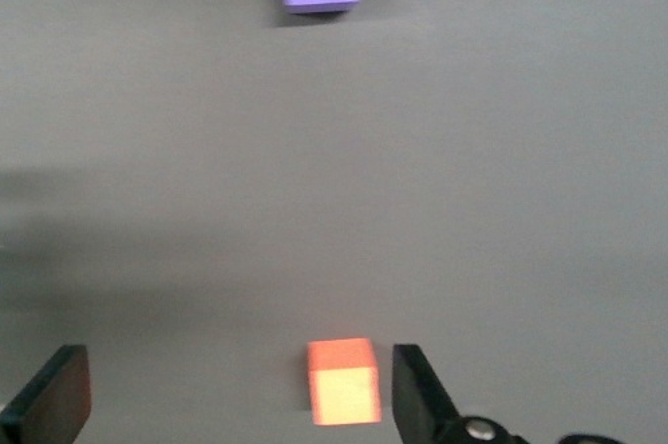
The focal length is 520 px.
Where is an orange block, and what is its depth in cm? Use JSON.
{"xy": [343, 365], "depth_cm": 52.7}
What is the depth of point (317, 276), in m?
0.56
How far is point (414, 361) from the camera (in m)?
0.14
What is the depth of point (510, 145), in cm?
52.5
